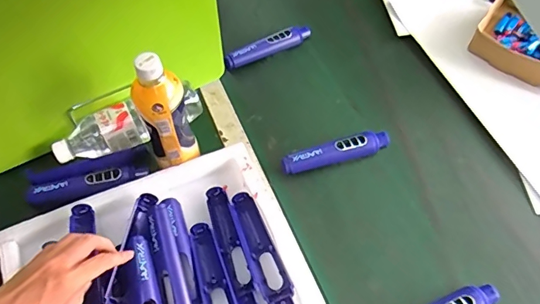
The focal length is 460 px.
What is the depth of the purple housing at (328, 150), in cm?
70.4
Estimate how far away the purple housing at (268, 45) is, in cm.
82.7
